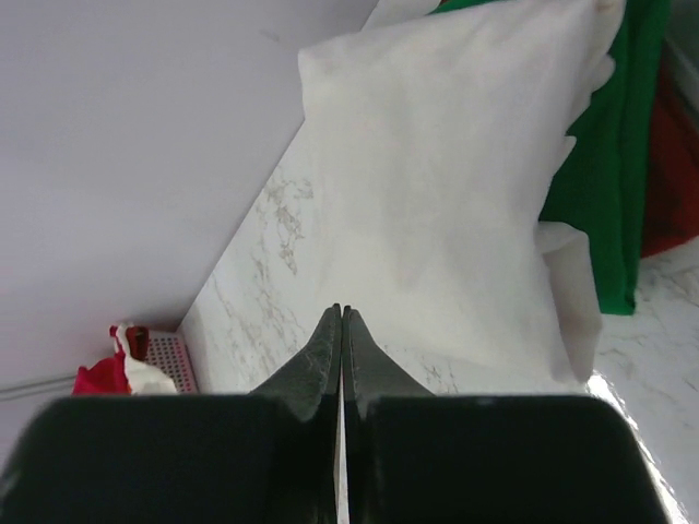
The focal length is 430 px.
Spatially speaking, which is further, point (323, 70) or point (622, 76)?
point (323, 70)

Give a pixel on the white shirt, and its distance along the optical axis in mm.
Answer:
[459,186], 219 mm

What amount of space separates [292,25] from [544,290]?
1.062 ft

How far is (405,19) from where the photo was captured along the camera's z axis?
354 mm

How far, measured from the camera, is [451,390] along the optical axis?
1.125 ft

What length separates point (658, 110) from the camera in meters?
0.212

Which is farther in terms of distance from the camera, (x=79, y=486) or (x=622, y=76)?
(x=622, y=76)

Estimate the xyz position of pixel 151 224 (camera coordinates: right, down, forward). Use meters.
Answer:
(-0.264, -0.052, 0.572)

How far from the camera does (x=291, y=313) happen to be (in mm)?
540

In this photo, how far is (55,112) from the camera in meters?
0.370

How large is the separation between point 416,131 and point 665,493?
24.2 cm

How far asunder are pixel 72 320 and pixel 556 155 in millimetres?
816

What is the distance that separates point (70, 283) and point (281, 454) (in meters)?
0.722

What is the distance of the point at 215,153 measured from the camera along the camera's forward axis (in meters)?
0.491

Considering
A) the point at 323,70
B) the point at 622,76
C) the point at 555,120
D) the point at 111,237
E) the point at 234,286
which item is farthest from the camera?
the point at 234,286

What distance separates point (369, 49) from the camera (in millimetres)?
286

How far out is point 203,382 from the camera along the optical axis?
82.8cm

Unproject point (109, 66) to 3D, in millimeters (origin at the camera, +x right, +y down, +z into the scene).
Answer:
(-196, -163, 349)
